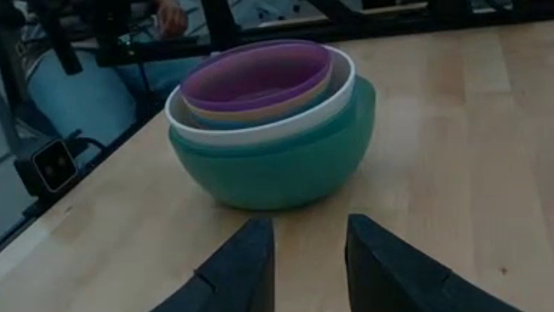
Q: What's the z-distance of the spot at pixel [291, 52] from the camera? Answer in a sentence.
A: The distance from the camera to the spot at pixel [291, 52] is 405 mm.
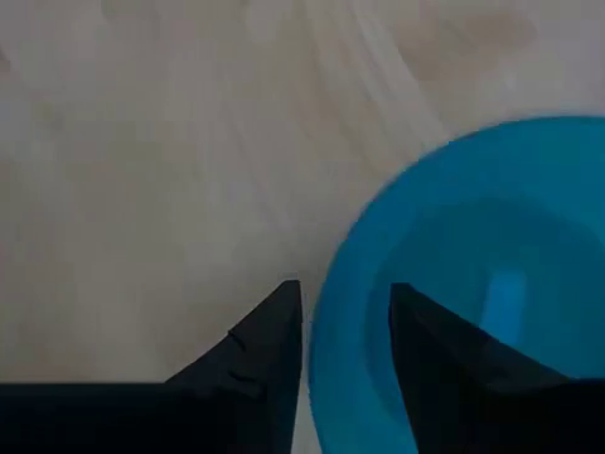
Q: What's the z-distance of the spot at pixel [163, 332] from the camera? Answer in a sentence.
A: The distance from the camera to the spot at pixel [163, 332] is 149 mm.
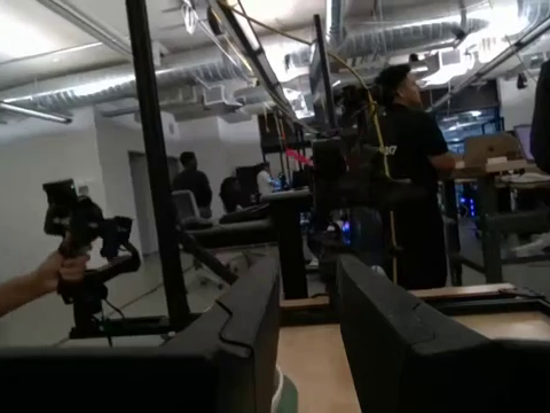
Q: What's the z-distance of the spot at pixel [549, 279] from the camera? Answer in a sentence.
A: The distance from the camera to the spot at pixel [549, 279] is 2506 mm.
